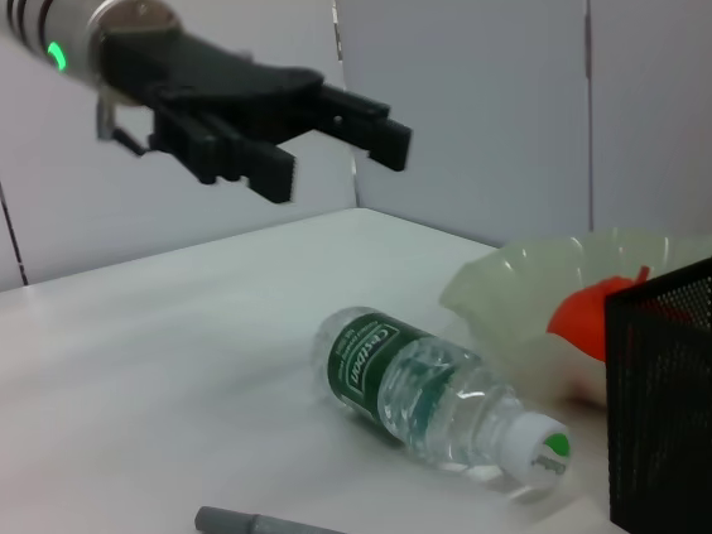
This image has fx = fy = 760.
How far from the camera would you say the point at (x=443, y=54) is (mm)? 761 millimetres
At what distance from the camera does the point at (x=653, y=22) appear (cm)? 54.1 centimetres
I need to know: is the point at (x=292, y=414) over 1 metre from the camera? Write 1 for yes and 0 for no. 0
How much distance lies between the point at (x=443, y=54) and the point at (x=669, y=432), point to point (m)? 0.539 metres
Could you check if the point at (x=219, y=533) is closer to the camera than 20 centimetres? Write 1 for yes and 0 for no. 0
